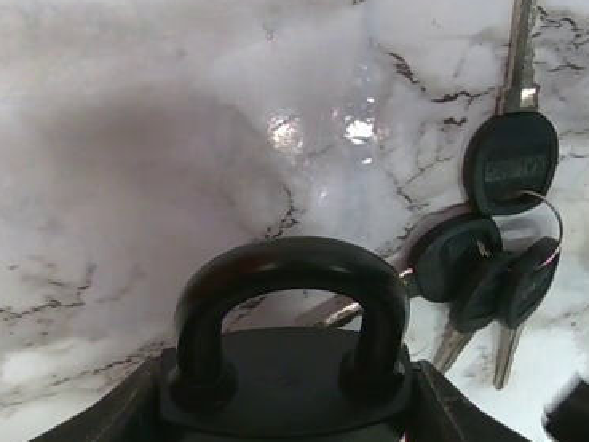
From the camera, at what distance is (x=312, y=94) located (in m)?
0.152

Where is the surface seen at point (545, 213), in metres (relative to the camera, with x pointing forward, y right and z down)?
(0.187, 0.076, -0.002)

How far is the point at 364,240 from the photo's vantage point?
173 mm

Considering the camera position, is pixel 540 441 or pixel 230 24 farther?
pixel 540 441

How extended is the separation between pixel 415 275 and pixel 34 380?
0.108 meters

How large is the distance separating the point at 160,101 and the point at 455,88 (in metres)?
0.073

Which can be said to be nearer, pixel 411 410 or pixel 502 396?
pixel 411 410

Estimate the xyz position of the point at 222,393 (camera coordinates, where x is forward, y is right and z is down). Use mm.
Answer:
(119, -14, 33)

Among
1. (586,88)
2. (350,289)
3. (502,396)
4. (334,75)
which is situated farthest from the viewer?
(502,396)

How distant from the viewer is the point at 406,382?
4.90 inches

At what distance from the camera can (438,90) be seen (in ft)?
0.527

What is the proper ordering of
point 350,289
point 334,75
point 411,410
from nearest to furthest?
1. point 350,289
2. point 411,410
3. point 334,75

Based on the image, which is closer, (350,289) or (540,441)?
(350,289)

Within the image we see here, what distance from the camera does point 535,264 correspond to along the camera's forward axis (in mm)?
173

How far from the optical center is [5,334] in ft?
0.512

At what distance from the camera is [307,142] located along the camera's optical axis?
157mm

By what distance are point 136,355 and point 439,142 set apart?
0.099 m

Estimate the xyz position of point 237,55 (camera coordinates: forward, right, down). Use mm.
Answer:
(144, -13, -36)

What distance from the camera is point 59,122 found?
140 millimetres

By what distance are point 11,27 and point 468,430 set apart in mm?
115

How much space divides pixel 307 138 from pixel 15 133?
65mm

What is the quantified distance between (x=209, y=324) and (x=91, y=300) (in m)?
0.066

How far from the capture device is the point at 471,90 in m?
0.163
